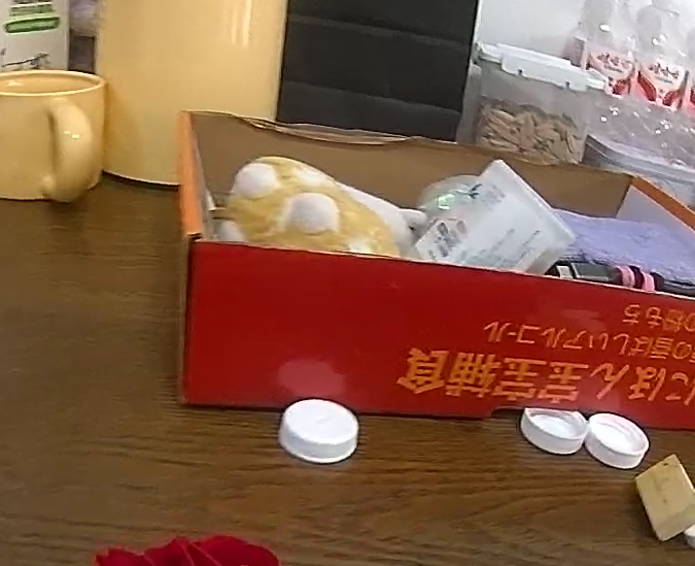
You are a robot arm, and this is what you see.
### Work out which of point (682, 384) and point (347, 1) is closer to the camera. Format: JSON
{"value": "point (682, 384)"}

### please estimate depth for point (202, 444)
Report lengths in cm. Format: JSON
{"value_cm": 28.1}

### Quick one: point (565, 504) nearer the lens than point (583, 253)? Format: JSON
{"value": true}

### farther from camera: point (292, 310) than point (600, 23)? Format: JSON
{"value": false}

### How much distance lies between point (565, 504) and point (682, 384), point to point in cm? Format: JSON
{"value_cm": 9.8}

